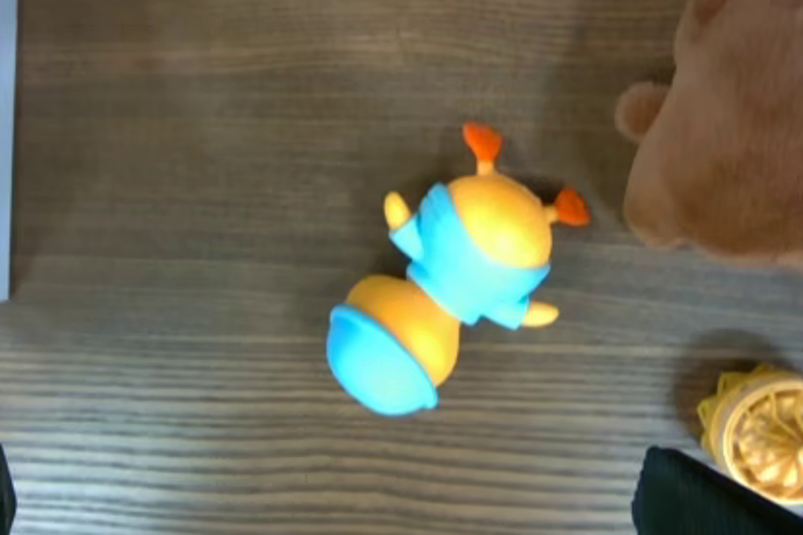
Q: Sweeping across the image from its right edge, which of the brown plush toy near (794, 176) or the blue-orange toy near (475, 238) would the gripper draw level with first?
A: the brown plush toy
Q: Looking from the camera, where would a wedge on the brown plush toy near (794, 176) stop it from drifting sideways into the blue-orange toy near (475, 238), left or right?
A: left
